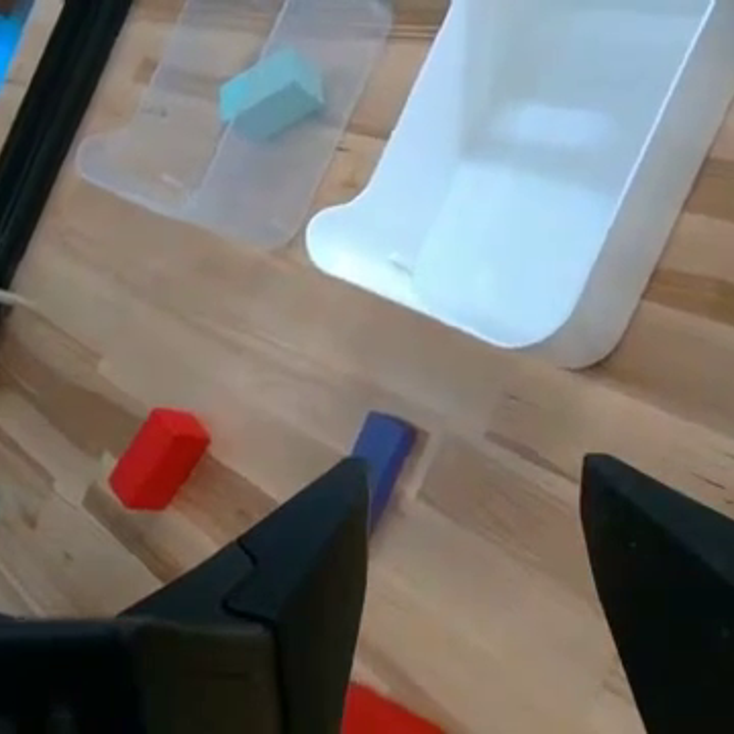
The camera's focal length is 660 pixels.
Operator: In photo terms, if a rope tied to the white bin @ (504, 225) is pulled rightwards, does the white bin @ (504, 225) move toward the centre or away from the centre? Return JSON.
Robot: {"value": "away from the centre"}
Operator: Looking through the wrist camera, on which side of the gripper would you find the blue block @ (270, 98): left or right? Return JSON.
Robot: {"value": "left"}
